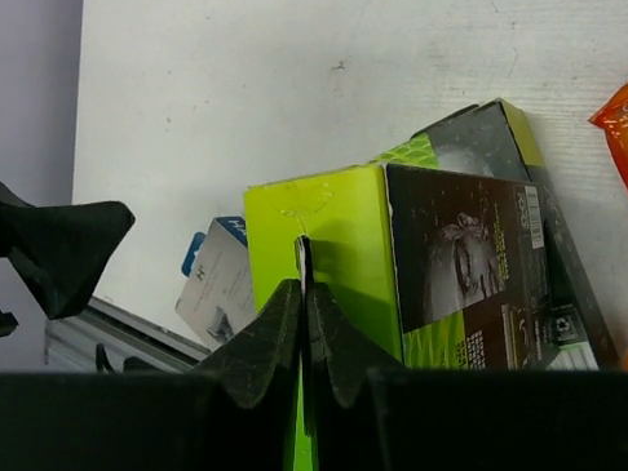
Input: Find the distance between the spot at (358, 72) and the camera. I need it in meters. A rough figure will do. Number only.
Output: 0.41
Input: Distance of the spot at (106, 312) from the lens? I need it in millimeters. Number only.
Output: 649
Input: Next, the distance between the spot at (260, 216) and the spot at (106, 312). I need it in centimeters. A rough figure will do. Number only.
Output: 56
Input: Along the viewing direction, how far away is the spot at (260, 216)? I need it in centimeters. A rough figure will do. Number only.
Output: 16
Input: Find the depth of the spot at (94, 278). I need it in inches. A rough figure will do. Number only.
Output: 10
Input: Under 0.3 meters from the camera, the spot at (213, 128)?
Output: no
